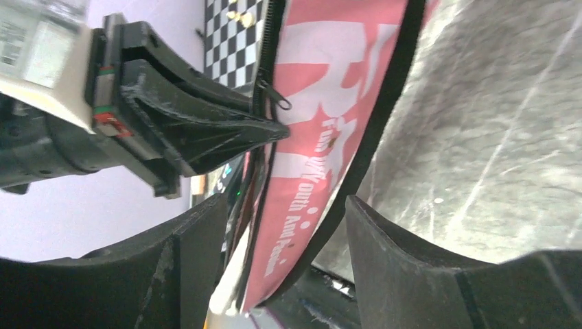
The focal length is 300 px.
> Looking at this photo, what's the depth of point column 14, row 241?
Roughly 56.3 centimetres.
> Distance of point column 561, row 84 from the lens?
Close to 24.1 centimetres.
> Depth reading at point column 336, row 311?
Roughly 42.4 centimetres from the viewpoint.
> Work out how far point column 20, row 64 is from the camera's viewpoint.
Maybe 10.9 centimetres.
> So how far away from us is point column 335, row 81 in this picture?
The camera is 20.8 centimetres from point column 335, row 81.
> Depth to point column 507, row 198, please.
Depth: 27.0 centimetres.
